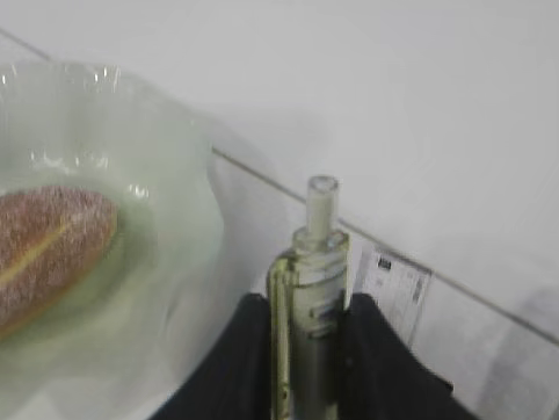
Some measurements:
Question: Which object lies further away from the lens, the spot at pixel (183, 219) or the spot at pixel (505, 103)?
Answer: spot at pixel (505, 103)

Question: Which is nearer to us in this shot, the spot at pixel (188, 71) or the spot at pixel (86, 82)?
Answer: spot at pixel (86, 82)

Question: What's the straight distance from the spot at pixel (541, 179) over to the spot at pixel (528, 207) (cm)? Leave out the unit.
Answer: 2.8

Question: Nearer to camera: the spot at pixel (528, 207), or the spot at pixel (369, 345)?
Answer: spot at pixel (369, 345)

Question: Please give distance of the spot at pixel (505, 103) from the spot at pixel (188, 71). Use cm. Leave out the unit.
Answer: 25.5

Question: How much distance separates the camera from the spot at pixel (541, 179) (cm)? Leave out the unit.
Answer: 41.7

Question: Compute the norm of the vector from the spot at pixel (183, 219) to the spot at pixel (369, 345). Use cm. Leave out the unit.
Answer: 28.0

